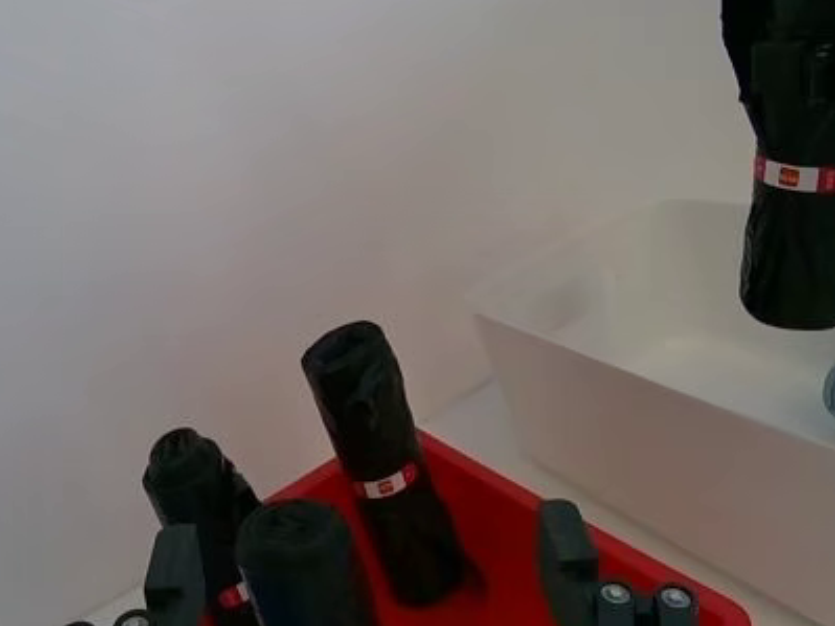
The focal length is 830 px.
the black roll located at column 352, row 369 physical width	1.6 inches
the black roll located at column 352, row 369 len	6.2 inches
